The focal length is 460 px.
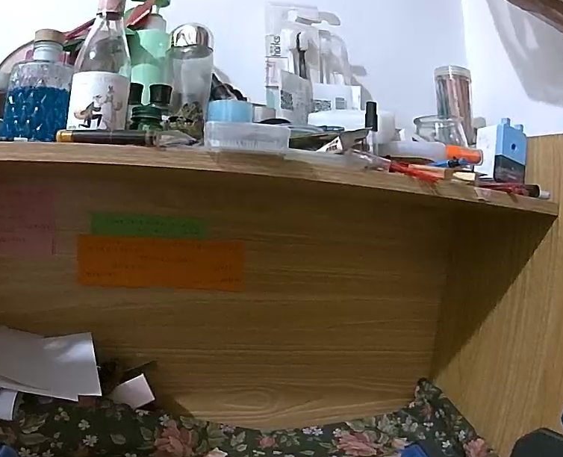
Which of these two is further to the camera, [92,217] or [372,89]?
[372,89]

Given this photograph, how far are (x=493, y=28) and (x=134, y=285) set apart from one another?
2.174ft

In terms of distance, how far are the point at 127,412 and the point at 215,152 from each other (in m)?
0.296

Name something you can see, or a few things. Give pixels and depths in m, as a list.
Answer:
- shelf [178,160]: 0.337 m

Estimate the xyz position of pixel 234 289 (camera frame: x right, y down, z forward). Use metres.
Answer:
(-0.060, 0.077, 0.577)

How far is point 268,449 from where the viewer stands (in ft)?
1.827

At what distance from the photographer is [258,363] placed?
592 millimetres

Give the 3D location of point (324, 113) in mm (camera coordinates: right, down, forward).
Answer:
(46, -118, 461)

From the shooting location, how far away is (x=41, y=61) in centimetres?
34.3

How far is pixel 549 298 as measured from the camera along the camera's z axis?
1.538 feet

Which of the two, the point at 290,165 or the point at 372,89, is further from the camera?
the point at 372,89

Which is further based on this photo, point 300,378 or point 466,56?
point 466,56

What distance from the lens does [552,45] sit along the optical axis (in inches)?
20.31

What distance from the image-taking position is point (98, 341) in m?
0.524

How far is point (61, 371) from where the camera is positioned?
398mm

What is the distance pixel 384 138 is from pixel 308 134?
0.340 ft

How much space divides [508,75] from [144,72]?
51.0 centimetres

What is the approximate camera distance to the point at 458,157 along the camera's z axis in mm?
465
